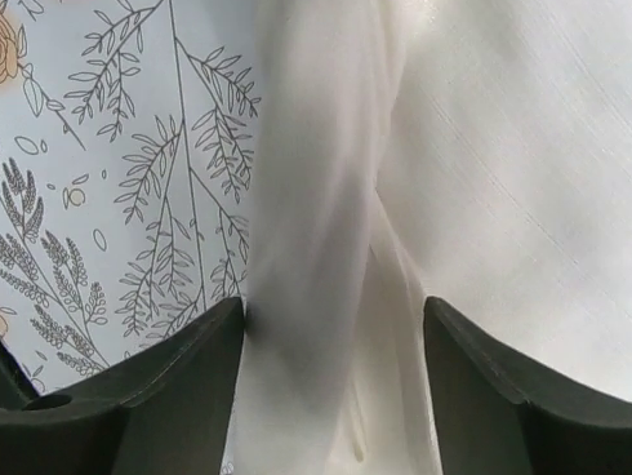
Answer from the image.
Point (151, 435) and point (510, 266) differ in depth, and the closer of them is point (151, 435).
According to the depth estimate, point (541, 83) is 14.6 cm from the camera.
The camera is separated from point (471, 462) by 9.4 cm.
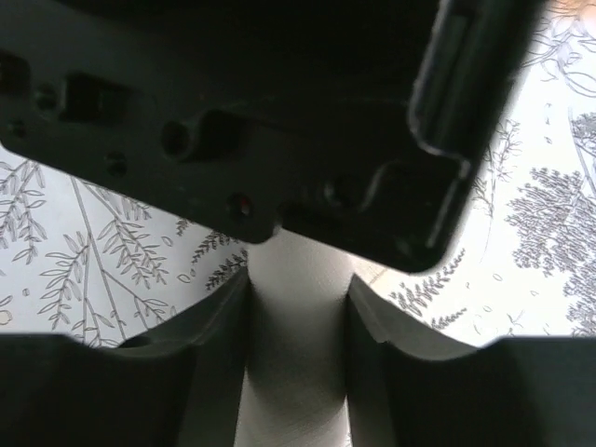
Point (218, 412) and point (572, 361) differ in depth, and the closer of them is point (572, 361).
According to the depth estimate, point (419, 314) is 16.6 cm from the camera.
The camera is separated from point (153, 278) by 14.9 cm.
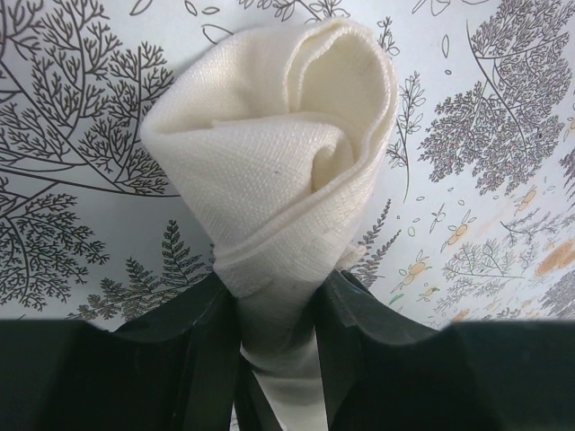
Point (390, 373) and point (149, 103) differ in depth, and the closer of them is point (390, 373).
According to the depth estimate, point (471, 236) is 23.4 cm from the camera.
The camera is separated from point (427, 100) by 14.4 cm.
